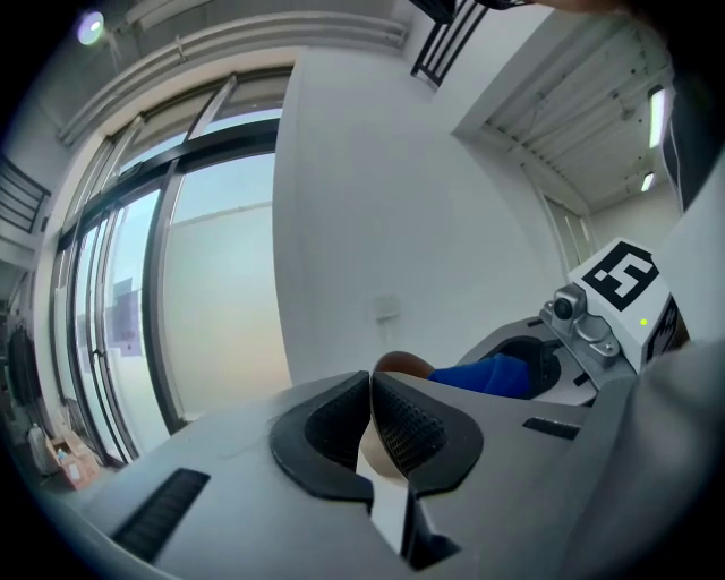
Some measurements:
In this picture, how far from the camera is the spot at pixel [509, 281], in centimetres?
80.9
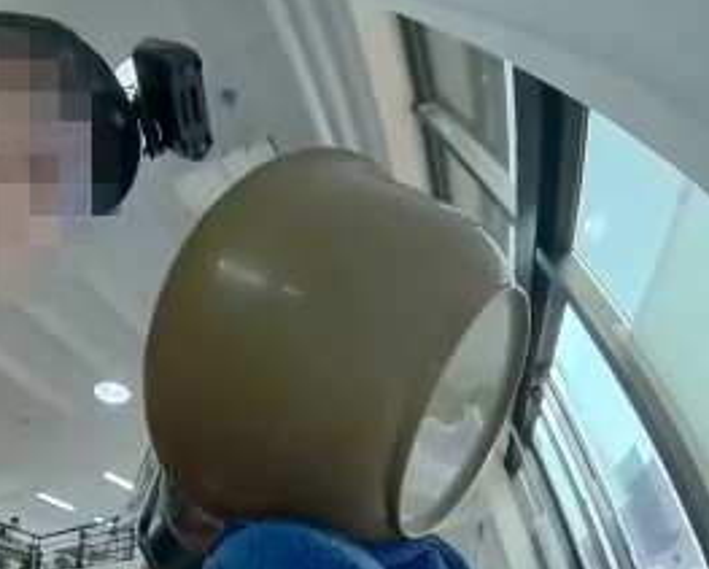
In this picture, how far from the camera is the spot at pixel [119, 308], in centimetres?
527.0
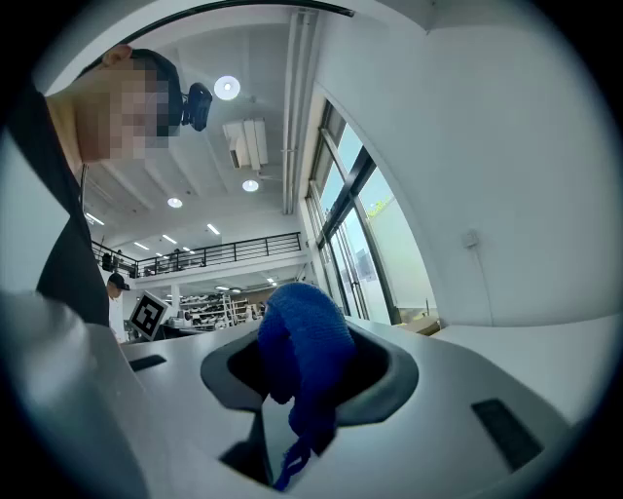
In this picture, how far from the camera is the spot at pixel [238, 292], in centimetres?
614.2
